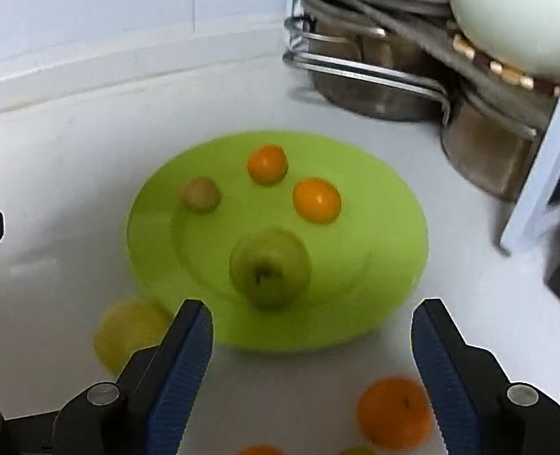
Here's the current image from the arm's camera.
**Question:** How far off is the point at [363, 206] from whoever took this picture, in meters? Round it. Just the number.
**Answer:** 0.35

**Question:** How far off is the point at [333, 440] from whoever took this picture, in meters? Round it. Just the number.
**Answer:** 0.23

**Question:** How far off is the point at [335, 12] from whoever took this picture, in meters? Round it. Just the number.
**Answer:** 0.40

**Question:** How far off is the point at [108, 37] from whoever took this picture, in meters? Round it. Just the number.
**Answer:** 0.48

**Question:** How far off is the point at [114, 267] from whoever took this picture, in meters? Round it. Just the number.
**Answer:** 0.31

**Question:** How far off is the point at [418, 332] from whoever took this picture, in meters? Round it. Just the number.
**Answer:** 0.11

